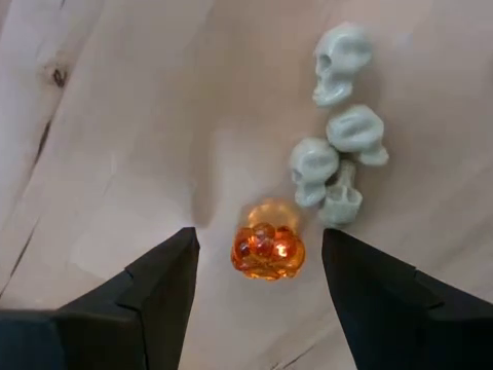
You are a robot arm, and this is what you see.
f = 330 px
<question>Quick one: gripper-relative move to the pale ghost-shaped trinket near [342, 51], all three components? Measure in cm. Just the number. Use signs: + is right and up and forward.</question>
<answer>[+1.6, +5.9, -0.9]</answer>
